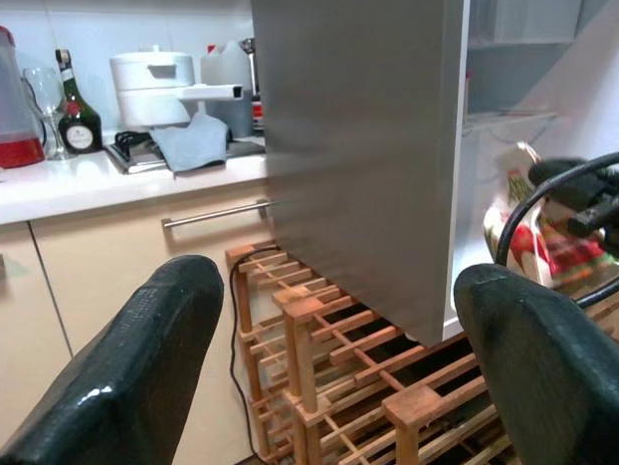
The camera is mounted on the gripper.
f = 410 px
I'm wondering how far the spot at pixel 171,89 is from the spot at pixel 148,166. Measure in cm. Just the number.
30.5

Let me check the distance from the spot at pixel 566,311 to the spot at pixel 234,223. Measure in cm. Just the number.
72.2

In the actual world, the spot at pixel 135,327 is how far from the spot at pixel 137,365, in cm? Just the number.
0.8

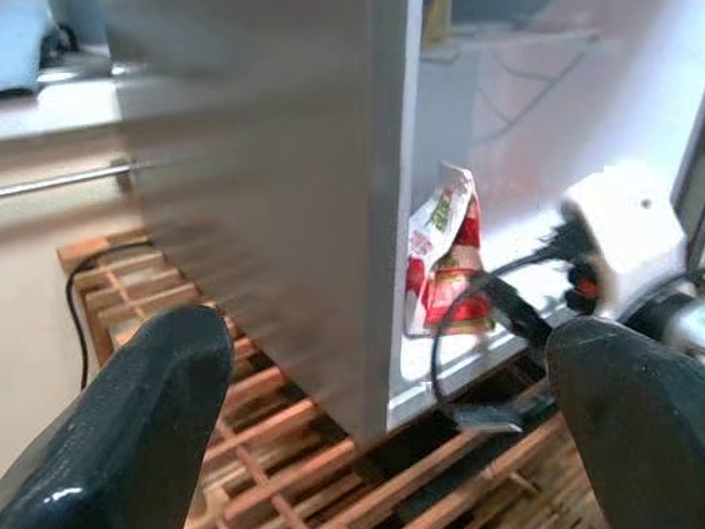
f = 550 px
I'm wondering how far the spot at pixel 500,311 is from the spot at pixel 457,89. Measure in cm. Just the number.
30.2

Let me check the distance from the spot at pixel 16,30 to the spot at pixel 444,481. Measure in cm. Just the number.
60.4

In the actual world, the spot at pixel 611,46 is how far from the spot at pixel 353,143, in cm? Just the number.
37.4

